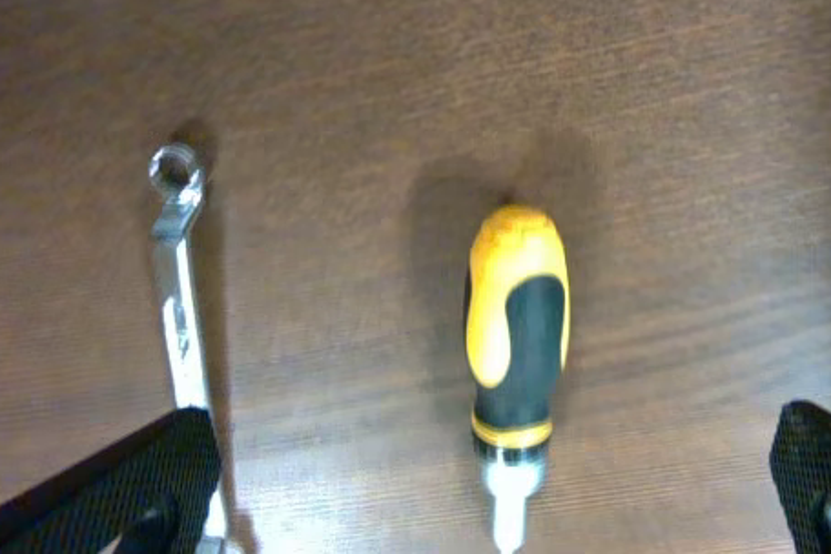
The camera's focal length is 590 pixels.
In a horizontally flipped copy of this image, which side of the yellow-handled screwdriver near (516, 283) would the shiny chrome wrench near (175, 168) be on, left or right?
=> Right
If horizontal pixel positions are counted from the image's right edge, is the shiny chrome wrench near (175, 168)'s value larger or smaller than the gripper's?
=> Larger
